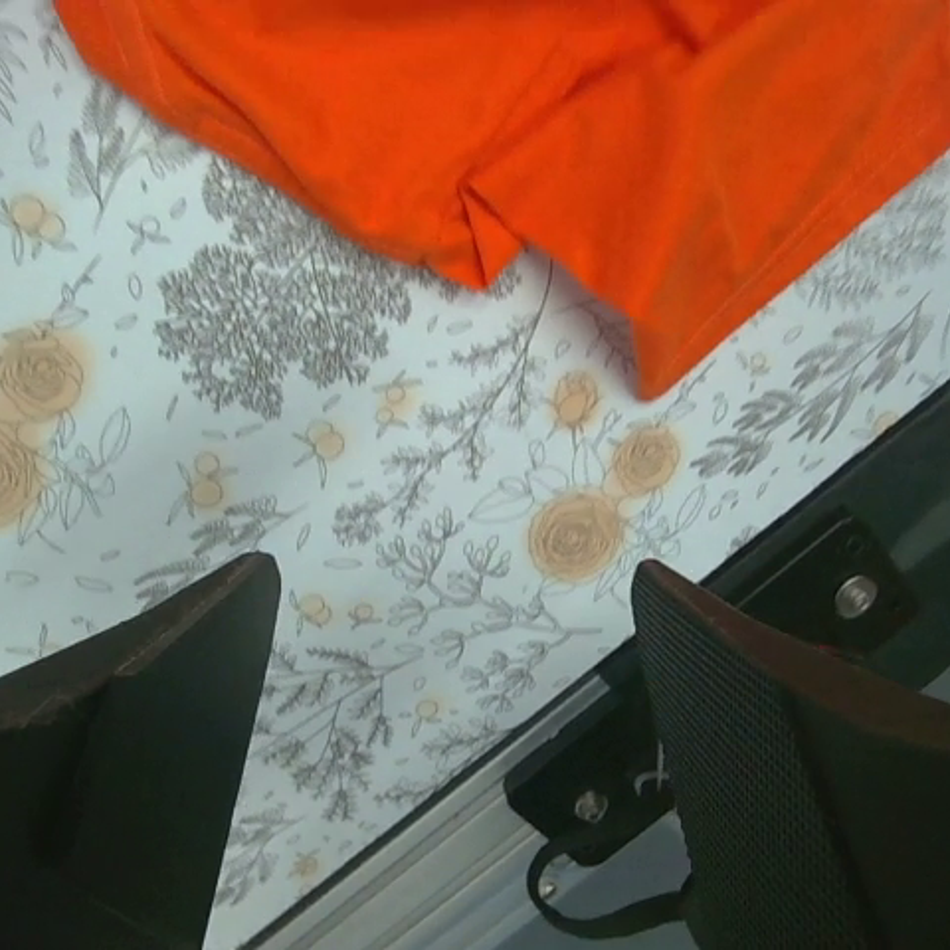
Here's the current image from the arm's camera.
the orange cloth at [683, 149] left/right of gripper = right
the orange cloth distance from viewpoint (cm) = 24.3
